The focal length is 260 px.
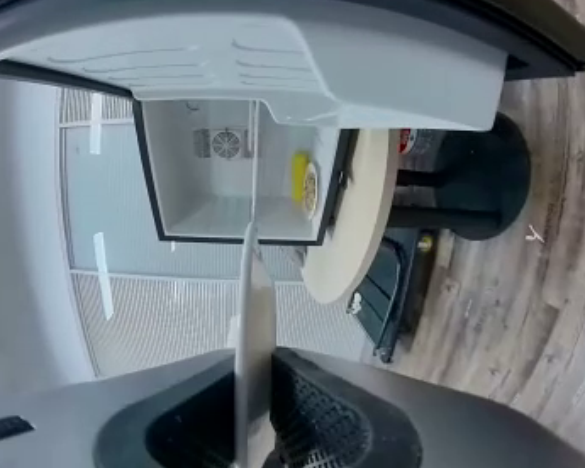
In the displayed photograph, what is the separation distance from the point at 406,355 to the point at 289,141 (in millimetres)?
1418

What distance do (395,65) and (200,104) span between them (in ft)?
2.096

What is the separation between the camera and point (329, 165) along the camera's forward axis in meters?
0.560

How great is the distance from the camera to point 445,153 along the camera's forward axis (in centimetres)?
112.9

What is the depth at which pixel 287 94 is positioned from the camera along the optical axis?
1.253 feet

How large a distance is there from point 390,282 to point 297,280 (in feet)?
2.198

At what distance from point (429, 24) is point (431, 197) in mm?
1335

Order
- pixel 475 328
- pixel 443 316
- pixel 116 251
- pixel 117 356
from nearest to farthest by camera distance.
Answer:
1. pixel 475 328
2. pixel 443 316
3. pixel 116 251
4. pixel 117 356

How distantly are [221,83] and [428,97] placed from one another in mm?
312

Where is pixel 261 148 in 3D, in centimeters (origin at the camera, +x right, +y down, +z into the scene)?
(-8.4, -24.4, 69.8)

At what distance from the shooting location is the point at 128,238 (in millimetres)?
1559

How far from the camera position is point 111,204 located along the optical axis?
58.46 inches

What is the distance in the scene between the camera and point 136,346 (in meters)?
1.798

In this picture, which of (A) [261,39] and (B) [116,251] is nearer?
(A) [261,39]

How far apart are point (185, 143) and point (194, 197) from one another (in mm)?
169

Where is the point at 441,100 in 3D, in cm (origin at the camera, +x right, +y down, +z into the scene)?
(8.3, -7.2, 12.2)

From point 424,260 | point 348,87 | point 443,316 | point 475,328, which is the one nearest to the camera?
point 348,87

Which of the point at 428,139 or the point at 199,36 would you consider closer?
the point at 199,36

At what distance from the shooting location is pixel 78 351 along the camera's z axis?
1758mm

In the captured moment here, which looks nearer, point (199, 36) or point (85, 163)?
point (199, 36)

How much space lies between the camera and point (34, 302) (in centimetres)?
156.9

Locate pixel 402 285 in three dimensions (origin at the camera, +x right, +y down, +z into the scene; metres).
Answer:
(0.569, 0.266, 1.269)

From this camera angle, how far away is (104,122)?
1341mm
